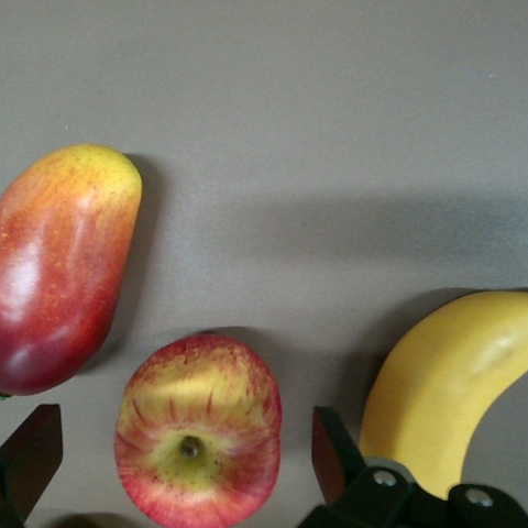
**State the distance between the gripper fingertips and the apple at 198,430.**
I'd put it at 16 millimeters.

